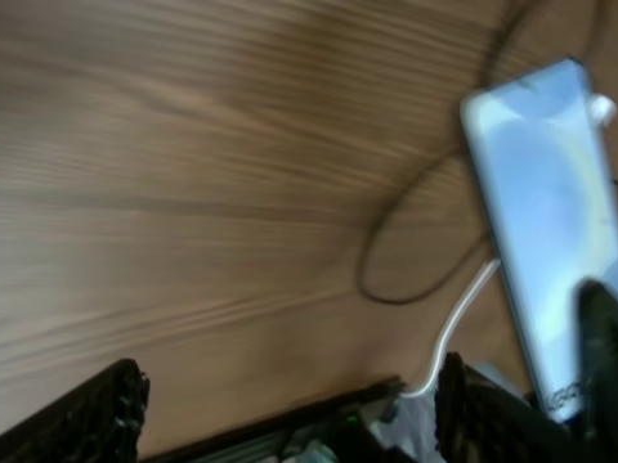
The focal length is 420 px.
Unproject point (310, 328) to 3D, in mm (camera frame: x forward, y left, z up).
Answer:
(458, -2, -106)

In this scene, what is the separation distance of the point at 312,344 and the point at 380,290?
0.102 m

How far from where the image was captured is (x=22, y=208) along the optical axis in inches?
8.77

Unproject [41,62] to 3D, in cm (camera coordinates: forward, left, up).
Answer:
(19.2, 12.6, 8.0)

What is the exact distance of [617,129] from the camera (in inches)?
25.14

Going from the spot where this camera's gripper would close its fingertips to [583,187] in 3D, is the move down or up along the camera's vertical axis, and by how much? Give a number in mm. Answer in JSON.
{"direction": "up", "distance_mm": 55}

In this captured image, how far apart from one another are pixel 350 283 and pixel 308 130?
7.96 inches

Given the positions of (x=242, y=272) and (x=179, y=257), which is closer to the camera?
(x=179, y=257)

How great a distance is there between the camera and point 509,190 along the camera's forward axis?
18.4 cm

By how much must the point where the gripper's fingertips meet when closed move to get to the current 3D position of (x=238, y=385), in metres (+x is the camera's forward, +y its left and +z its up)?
(0.345, 0.071, -0.129)

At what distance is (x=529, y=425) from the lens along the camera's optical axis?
66mm

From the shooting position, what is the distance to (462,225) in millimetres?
525

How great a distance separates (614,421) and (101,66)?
11.72 inches

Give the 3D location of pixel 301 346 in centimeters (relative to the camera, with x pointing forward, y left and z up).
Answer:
(46.8, 0.8, -12.9)

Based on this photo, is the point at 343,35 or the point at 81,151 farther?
the point at 343,35

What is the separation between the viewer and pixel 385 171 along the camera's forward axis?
0.381 metres

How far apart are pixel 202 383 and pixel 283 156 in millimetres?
241

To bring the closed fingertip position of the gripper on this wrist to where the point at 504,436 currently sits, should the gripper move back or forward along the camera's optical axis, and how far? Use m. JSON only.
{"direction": "back", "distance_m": 0.022}

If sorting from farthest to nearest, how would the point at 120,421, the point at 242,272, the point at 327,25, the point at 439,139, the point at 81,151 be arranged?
the point at 439,139 > the point at 242,272 > the point at 327,25 > the point at 81,151 > the point at 120,421

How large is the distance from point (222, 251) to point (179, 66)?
142 millimetres

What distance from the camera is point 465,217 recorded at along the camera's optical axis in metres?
0.519

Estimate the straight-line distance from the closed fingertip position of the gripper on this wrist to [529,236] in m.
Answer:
0.143

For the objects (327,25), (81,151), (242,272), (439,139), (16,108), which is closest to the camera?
(16,108)

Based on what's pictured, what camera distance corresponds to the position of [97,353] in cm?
30.8

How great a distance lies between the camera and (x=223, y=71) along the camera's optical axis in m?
0.245

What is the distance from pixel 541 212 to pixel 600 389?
0.285ft

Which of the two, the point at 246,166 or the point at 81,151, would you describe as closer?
the point at 81,151
